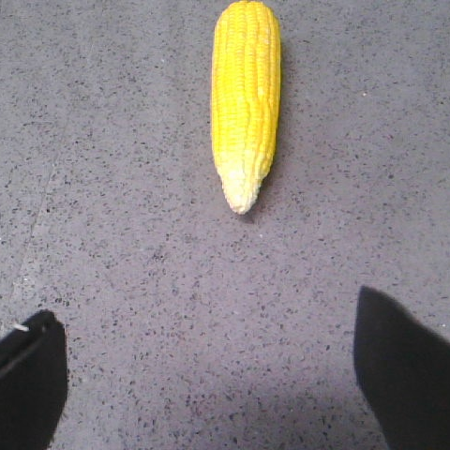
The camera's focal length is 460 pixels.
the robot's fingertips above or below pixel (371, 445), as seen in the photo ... Above
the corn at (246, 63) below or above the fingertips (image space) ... Above
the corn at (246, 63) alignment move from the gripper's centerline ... Right: 2 centimetres, up: 6 centimetres
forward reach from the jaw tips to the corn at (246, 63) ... 24 centimetres
